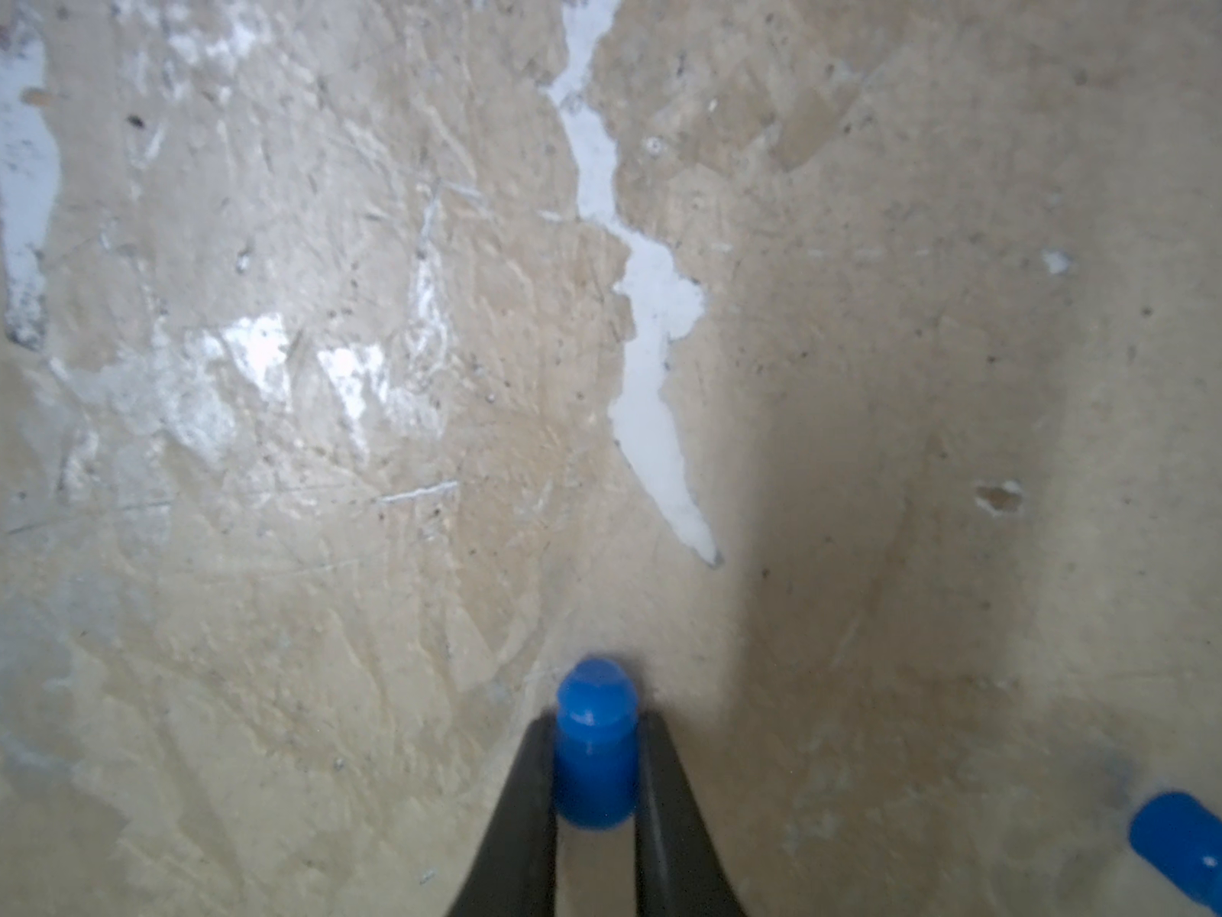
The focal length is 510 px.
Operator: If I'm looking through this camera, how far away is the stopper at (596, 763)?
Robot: 0.085m
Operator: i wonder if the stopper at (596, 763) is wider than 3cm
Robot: No
